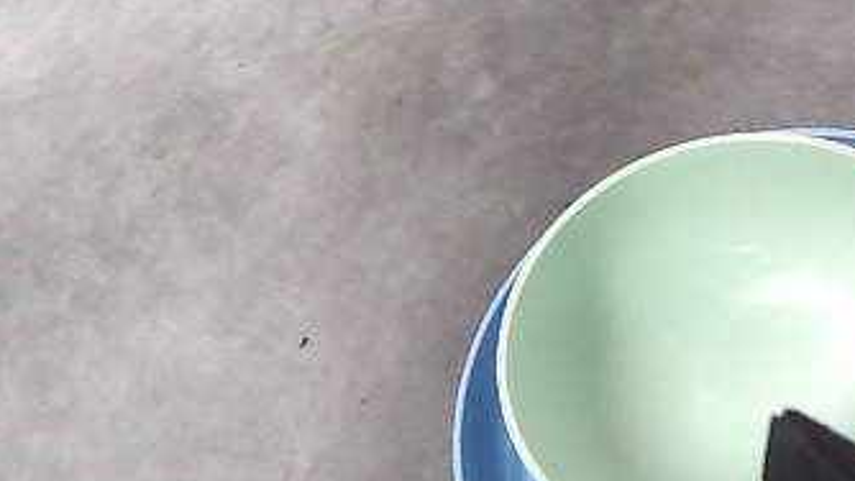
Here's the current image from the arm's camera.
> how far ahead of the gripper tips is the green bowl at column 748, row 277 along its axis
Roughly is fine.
~23 cm
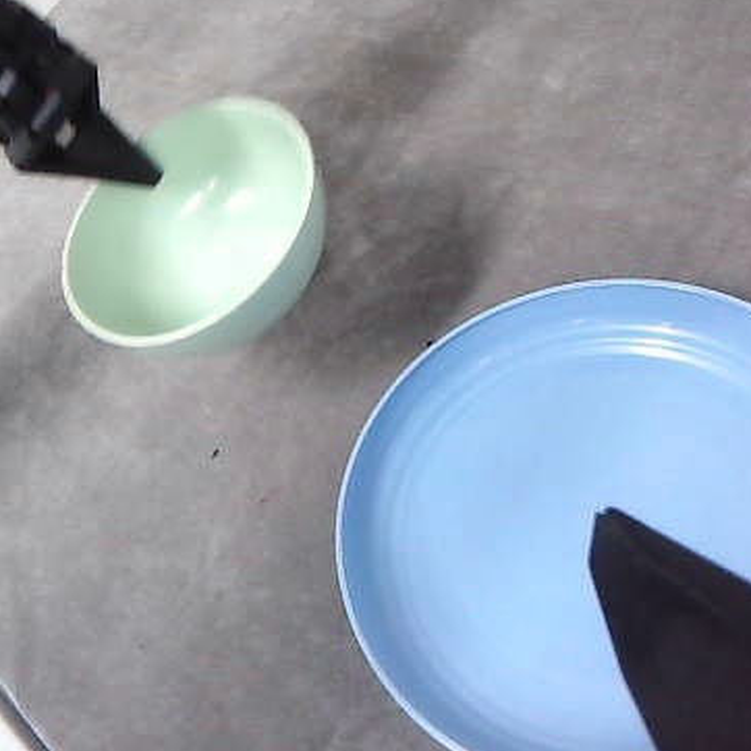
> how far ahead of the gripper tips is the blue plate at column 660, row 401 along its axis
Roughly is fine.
~23 cm
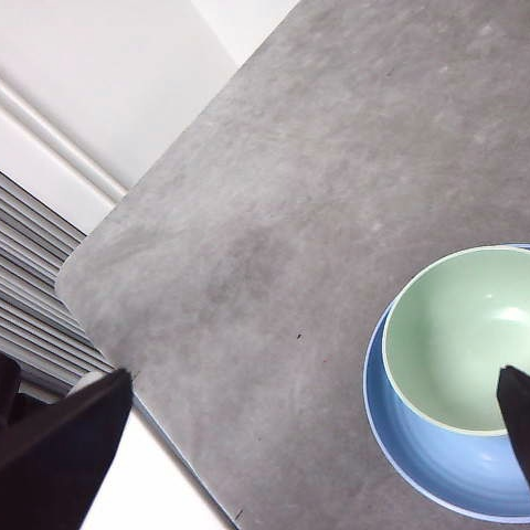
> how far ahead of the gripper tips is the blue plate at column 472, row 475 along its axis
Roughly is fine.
~15 cm
